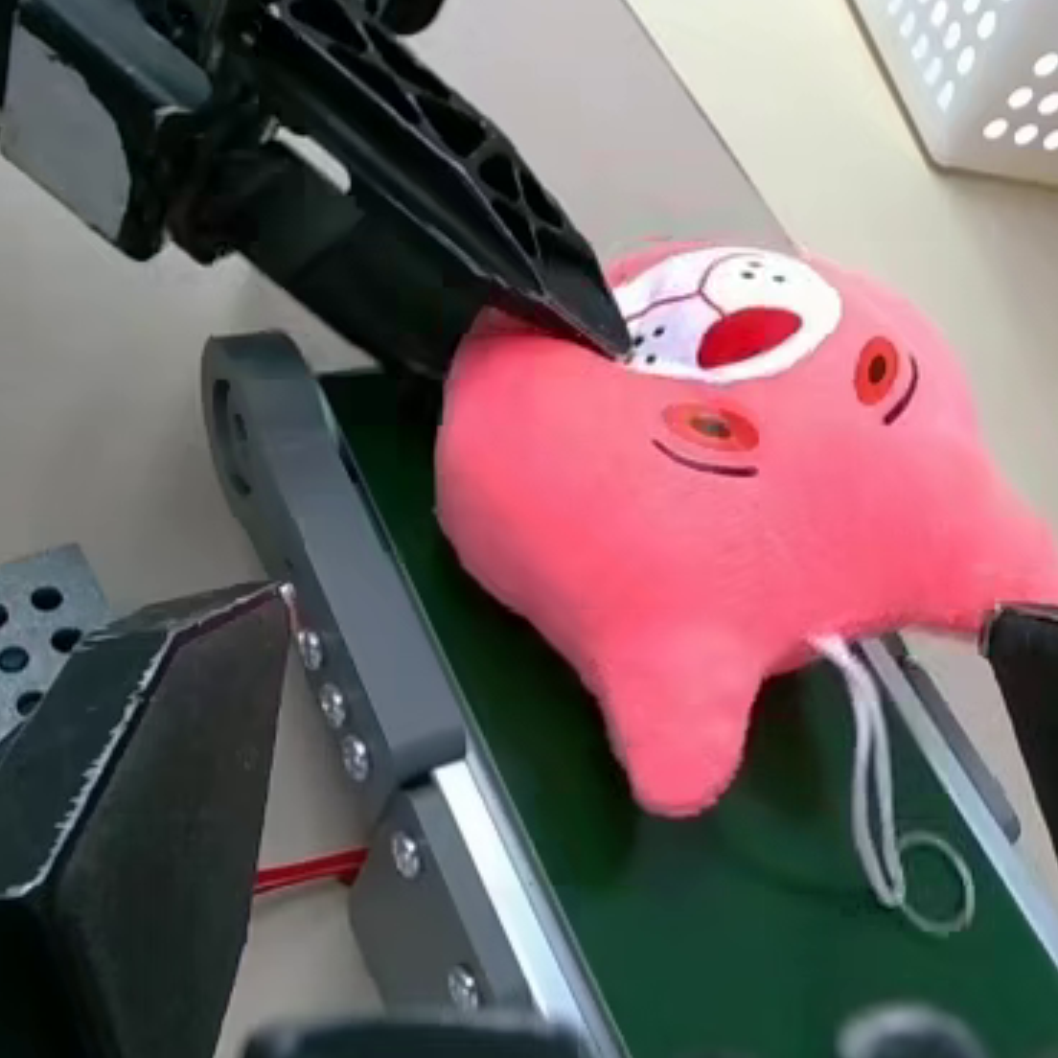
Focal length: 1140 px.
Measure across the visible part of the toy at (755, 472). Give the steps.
Real size ≈ 8.7 cm
Edges: (516, 614), (951, 356)
Size in pixels = √((951 − 516)² + (614 − 356)²) = 506 px
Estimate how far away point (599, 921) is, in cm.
17.1
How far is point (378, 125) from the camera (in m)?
0.171
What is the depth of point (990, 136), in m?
0.416
